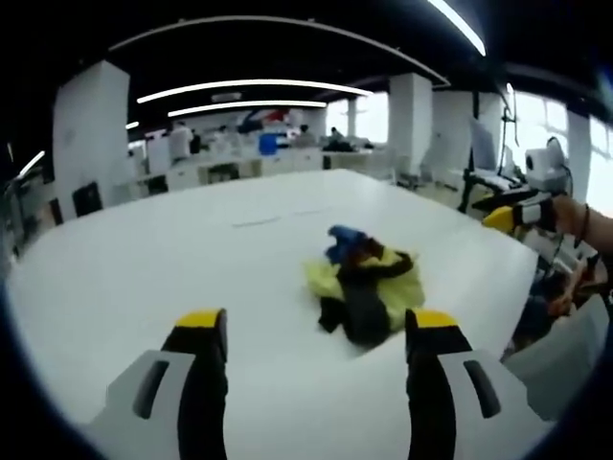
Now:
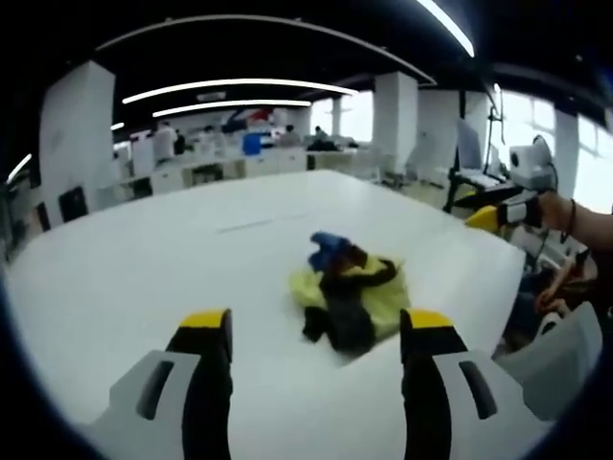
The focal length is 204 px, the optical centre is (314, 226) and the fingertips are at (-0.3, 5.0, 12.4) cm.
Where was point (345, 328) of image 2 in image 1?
[361, 318]
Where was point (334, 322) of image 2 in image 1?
[351, 312]
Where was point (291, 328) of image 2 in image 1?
[306, 318]
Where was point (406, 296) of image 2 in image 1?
[420, 289]
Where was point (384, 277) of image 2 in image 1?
[400, 269]
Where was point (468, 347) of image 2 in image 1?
[473, 347]
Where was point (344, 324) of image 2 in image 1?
[360, 314]
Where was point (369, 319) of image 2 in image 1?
[384, 310]
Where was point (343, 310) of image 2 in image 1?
[359, 299]
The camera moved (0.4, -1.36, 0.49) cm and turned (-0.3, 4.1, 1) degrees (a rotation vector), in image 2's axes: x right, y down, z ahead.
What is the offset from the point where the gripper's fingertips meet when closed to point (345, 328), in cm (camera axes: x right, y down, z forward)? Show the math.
Same point in image 1: (361, 318)
Lens distortion: too large to triangulate
Estimated depth ≈ 21.0 cm
Right of the camera ≈ 3.5 cm
Down from the camera ≈ 11.6 cm
From the fingertips = (right, down, depth) - fingertips = (3.5, 11.6, 21.0) - (-0.3, 5.0, 12.4) = (3.8, 6.6, 8.6) cm
Between the fingers? no
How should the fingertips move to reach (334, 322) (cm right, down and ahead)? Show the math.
Same point in image 1: (351, 312)
Lens distortion: too large to triangulate
Estimated depth ≈ 21.7 cm
Right of the camera ≈ 2.4 cm
Down from the camera ≈ 11.1 cm
From the fingertips = (right, down, depth) - fingertips = (2.4, 11.1, 21.7) - (-0.3, 5.0, 12.4) = (2.7, 6.1, 9.3) cm
Between the fingers? no
